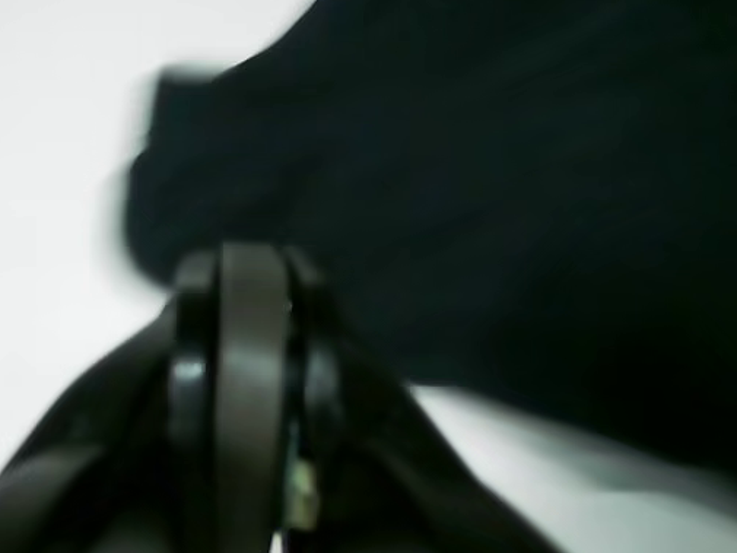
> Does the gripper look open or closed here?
The gripper looks closed, or nearly so, though the blur makes it hard to be certain.
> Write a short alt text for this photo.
A blurry wrist-camera view of a dark gripper in front of a large dark shape on a pale background.
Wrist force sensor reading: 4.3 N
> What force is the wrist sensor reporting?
The wrist sensor is reporting a force of 4.3 N.
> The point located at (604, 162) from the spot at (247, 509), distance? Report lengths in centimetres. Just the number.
20.5
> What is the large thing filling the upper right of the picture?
It is a blurry, very dark object that looks like a piece of cloth, though it's too unclear to be sure.
